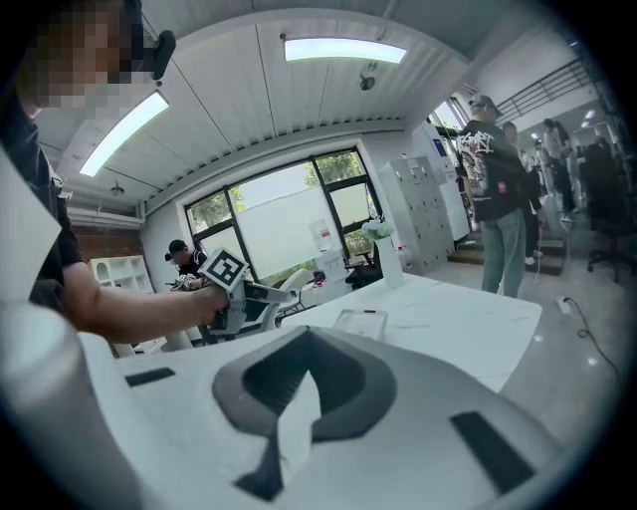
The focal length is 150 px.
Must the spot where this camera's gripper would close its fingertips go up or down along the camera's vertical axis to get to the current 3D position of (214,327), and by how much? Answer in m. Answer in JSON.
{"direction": "down", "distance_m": 0.093}

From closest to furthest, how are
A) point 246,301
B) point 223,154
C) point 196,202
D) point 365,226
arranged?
point 246,301
point 365,226
point 223,154
point 196,202

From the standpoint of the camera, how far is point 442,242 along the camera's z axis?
206.2 centimetres

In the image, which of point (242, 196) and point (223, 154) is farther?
point (242, 196)

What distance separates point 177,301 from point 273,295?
19.4 cm

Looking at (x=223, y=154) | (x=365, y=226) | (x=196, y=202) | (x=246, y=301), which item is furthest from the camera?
(x=196, y=202)

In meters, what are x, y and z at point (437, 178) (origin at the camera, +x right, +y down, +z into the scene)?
(2.645, -1.615, 2.486)

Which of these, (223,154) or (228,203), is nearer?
(223,154)

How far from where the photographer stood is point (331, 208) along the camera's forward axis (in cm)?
259.7

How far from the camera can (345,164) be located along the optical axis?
268.4cm

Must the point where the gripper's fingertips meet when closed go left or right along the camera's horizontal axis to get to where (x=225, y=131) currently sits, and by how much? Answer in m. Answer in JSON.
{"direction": "left", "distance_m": 1.196}

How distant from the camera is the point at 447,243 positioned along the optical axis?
2.072 meters

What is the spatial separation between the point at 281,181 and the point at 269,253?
1316mm

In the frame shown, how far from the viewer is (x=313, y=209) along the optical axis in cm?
261.2

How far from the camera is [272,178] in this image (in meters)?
2.522

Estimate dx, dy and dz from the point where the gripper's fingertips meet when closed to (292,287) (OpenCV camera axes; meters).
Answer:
(-0.043, 0.024, 0.235)

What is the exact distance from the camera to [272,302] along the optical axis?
0.308 metres

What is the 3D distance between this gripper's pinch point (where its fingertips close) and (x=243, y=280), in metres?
0.215

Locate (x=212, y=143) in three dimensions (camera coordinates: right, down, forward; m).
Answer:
(-1.455, -1.585, 1.627)

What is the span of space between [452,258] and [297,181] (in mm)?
3010

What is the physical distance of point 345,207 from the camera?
2748 millimetres

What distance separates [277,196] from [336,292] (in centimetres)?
190.4

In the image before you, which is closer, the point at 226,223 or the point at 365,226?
the point at 365,226

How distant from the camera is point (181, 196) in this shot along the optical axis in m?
2.061

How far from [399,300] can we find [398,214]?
2.190 metres

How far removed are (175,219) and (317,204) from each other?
101.48 inches

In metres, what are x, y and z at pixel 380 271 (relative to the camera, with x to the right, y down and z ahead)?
(0.800, 0.207, 1.706)
